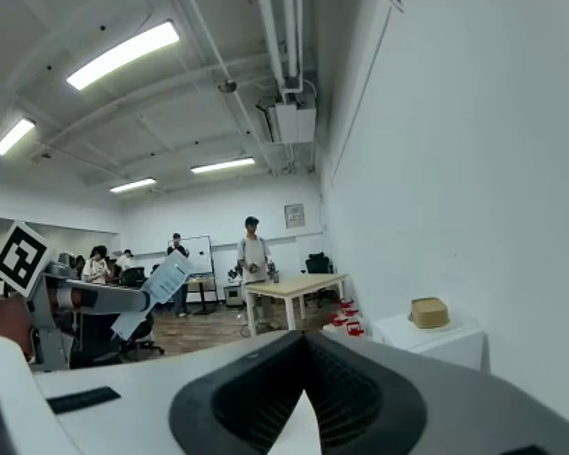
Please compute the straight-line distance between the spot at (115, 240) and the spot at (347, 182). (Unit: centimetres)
666
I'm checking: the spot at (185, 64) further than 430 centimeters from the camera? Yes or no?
No
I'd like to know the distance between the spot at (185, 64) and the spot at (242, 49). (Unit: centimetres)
77
